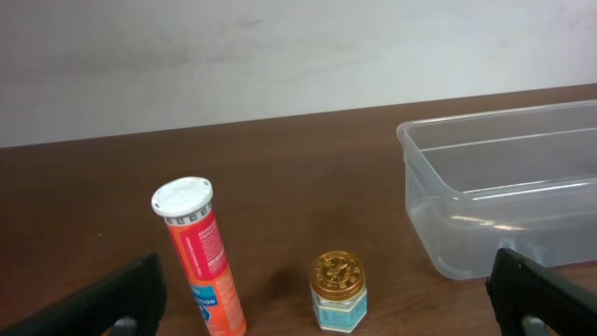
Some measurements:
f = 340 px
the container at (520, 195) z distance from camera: 25 cm.
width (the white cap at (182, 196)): 3 cm.
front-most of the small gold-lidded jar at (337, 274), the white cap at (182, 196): The white cap.
